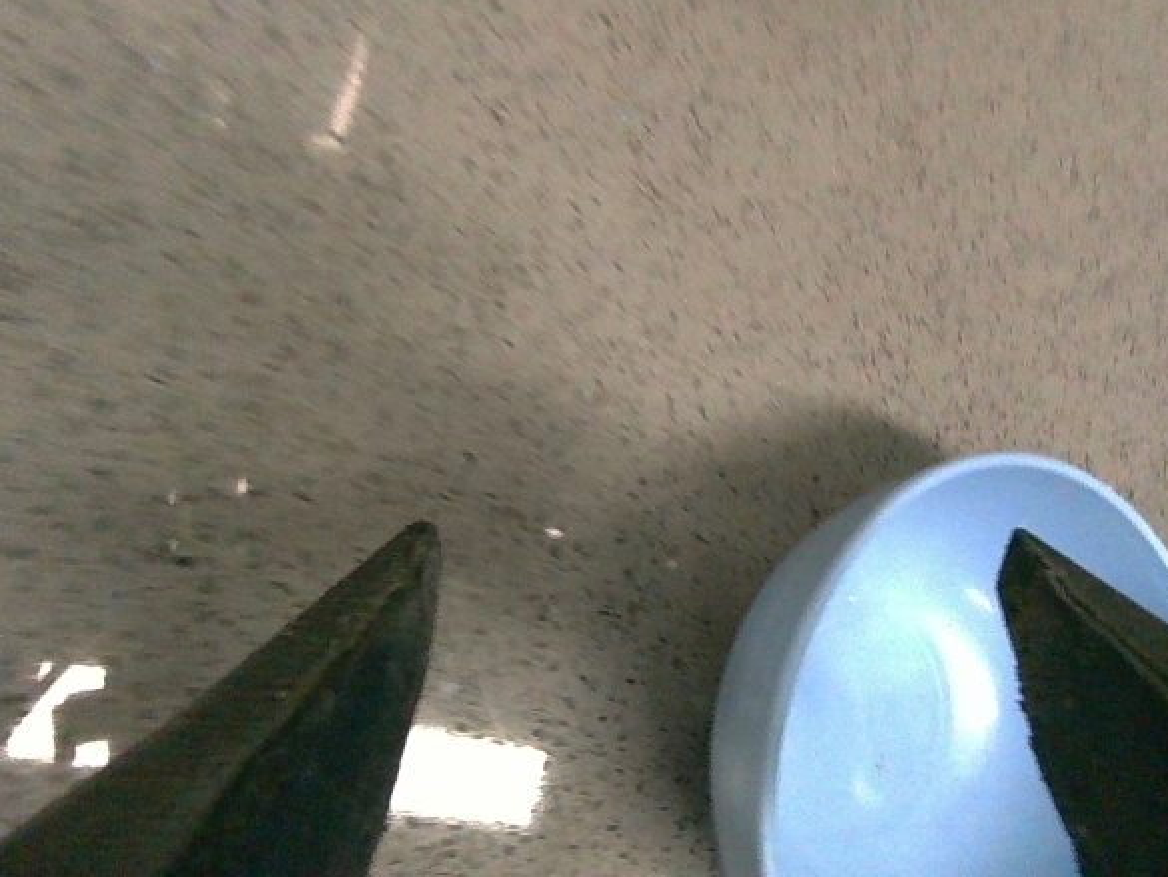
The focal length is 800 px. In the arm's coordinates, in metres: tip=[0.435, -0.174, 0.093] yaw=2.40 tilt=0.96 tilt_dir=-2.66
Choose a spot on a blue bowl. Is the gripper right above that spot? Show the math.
Blue bowl: at (899, 700)
Where the gripper would land: (492, 616)
Gap right in the picture: about 0.117 m
Gap up in the picture: about -0.017 m
Picture right, in the arm's axes = (cos(yaw), sin(yaw)) = (cos(2.40), sin(2.40)) = (-0.737, 0.675)
Picture up, in the arm's axes = (-sin(yaw), cos(yaw)) = (-0.675, -0.737)
Move = gap right * picture right + gap up * picture up = 0.117 * (-0.737, 0.675) + (-0.017) * (-0.675, -0.737) = (-0.075, 0.092) m
Goal = tip + move = (0.435, -0.174) + (-0.075, 0.092) = (0.360, -0.082) m
Length of the move = sqrt((-0.075)^2 + 0.092^2) = 0.119 m
Lined up (within 0.02 m)? 0.119 >= 0.02, so no
